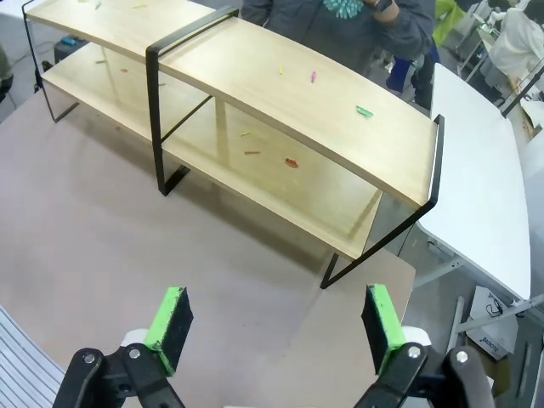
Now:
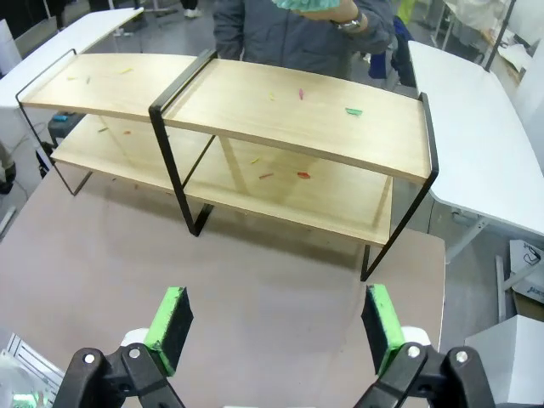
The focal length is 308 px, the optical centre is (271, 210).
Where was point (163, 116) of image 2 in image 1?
[159, 60]
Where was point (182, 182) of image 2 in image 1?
[162, 135]
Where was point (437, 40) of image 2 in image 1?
[462, 72]
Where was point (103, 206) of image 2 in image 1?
[80, 140]
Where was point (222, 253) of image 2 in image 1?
[185, 220]
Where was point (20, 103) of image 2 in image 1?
[25, 14]
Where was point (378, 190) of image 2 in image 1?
[364, 201]
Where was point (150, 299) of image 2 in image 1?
[101, 249]
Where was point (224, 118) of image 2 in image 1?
[224, 79]
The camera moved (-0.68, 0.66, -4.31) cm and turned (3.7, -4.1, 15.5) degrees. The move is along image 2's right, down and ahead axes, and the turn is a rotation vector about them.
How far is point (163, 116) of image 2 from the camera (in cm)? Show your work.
Same point in image 1: (159, 60)
Lens distortion: too large to triangulate
Depth by eye ~ 42.7 cm
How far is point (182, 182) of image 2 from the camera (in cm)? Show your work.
Same point in image 1: (162, 135)
Lens distortion: too large to triangulate
Depth by eye ~ 59.1 cm
